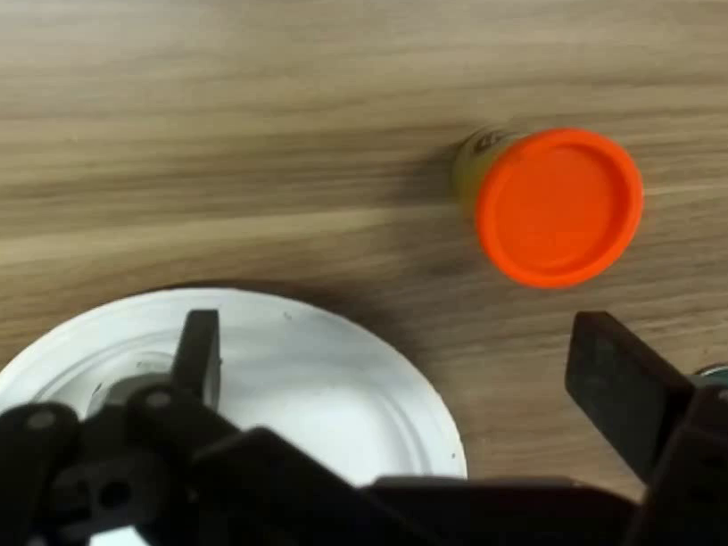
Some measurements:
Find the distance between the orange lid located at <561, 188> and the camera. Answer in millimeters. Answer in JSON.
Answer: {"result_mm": 206}
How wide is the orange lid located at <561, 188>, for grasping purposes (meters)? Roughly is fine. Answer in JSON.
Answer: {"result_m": 0.05}
